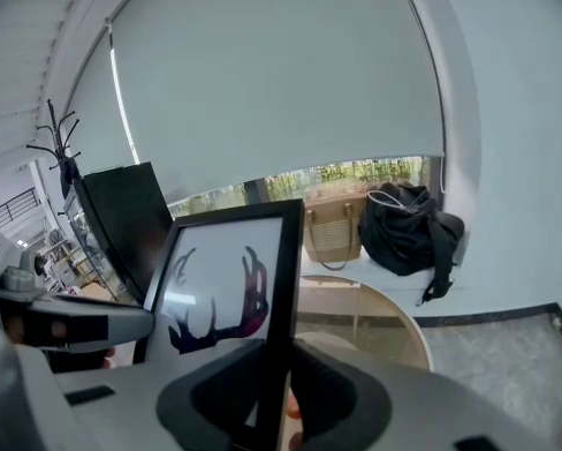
> What's nearer the camera in this picture, the surface at 243,299 or the black bag near 405,232?
The surface at 243,299.
> Find which of the surface at 160,294 and the surface at 243,152 lies farther from the camera.
The surface at 243,152.
> How far apart, point to point, are the surface at 348,196 and the black bag near 405,232?
239 mm.
> Not the pixel distance, the real one: how far is the surface at 160,294 from the surface at 243,299?
94 mm.
> How much distance separates the camera from the surface at 425,158?
664 mm.
> From the camera, how far is the surface at 376,115?
557 mm.
> Does the surface at 348,196 sit beyond the 260 mm mark from the camera?
Yes.
